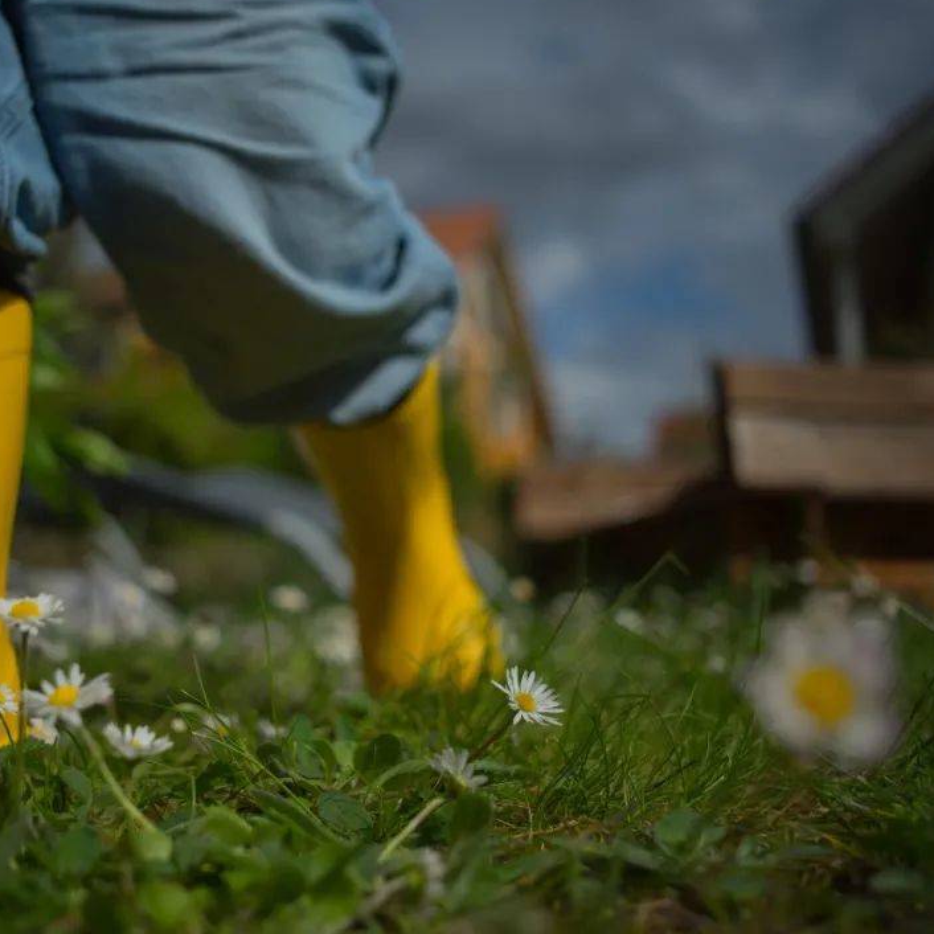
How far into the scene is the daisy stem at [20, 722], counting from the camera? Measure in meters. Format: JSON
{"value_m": 0.54}

